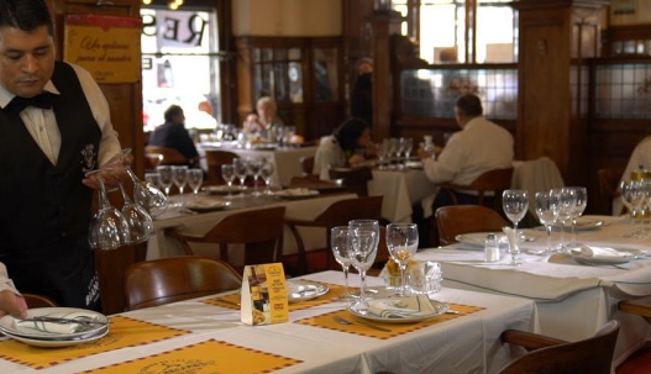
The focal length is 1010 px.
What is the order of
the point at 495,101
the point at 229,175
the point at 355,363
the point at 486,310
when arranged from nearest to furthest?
1. the point at 355,363
2. the point at 486,310
3. the point at 229,175
4. the point at 495,101

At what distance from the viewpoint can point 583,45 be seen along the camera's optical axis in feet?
30.8

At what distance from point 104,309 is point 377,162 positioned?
3932 mm

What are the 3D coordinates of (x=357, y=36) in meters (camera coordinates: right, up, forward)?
(0.47, 2.21, 14.82)

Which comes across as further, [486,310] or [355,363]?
[486,310]

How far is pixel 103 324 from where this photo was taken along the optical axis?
8.36 ft

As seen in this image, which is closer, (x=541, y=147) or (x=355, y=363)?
(x=355, y=363)

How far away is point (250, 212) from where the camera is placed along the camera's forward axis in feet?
16.0

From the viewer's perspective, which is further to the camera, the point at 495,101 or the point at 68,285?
the point at 495,101

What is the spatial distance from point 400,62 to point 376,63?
0.27 meters

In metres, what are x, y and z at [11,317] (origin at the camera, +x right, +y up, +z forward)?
(-0.80, -0.33, 2.56)

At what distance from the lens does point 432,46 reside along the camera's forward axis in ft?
47.9

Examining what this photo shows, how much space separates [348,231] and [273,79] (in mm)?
11902

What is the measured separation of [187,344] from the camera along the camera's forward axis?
246cm

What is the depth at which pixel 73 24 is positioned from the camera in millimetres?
4387

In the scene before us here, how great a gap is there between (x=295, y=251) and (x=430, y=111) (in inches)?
194

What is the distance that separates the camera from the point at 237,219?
4845mm

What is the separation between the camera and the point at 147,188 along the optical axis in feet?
9.56

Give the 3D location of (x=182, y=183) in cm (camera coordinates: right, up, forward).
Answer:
(-84, 2, 593)

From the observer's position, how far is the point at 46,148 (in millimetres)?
3058

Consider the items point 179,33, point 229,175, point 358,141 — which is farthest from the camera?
point 179,33

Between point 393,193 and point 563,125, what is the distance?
242 centimetres

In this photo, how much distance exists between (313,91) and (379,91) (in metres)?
4.38
